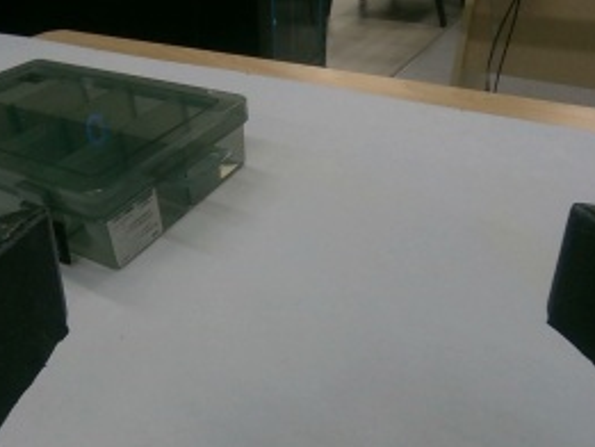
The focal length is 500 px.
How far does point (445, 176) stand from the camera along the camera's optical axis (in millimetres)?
322

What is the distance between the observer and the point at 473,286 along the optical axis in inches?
9.34

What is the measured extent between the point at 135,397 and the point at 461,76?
5.163 ft

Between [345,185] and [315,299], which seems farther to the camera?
[345,185]

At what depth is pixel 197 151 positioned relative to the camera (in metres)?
0.276

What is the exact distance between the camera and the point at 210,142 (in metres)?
0.285

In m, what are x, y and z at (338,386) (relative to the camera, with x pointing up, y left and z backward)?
(-0.063, -0.016, -0.191)

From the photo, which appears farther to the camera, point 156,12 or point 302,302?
point 156,12

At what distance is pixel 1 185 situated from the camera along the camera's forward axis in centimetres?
24.7

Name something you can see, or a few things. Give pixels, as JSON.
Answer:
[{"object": "box", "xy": [62, 149]}]

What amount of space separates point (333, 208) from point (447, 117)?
0.518 feet

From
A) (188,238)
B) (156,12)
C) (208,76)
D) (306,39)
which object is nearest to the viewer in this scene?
(188,238)

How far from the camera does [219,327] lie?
217 mm

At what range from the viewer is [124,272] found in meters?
0.247

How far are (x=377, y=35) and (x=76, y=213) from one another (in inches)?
122.09

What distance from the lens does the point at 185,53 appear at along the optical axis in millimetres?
607

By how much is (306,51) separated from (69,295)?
77.48 inches

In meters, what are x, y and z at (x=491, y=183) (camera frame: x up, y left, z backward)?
(0.025, -0.119, -0.314)
